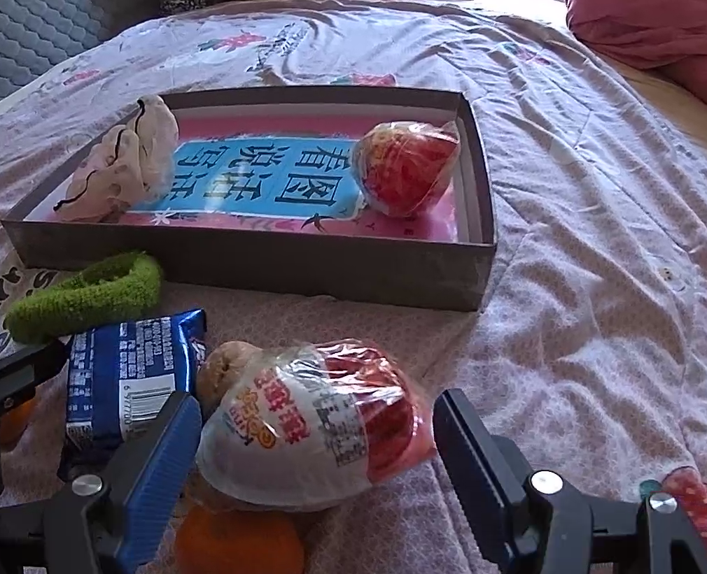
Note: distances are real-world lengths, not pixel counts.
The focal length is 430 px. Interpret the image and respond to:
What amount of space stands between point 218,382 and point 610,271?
0.204m

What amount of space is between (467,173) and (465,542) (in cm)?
21.8

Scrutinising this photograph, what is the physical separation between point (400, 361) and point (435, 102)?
10.30 inches

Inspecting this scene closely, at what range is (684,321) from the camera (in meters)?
0.181

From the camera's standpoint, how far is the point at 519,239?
0.764 ft

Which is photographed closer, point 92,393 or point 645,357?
point 92,393

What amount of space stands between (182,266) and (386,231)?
11.0cm

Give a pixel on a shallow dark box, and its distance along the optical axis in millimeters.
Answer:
(253,262), 199 millimeters

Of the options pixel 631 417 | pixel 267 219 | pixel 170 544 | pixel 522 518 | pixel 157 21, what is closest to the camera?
pixel 522 518

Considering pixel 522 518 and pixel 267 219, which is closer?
pixel 522 518

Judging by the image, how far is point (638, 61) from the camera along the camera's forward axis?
575 millimetres

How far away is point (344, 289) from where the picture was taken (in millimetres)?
202

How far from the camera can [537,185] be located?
280 millimetres

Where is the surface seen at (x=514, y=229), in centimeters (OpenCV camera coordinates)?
(9.5, -3.4, 24.0)

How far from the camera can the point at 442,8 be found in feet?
2.336

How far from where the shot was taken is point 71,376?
0.447 ft

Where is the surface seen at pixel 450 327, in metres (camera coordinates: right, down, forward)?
(0.044, 0.018, 0.190)

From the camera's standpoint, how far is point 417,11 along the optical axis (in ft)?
2.400
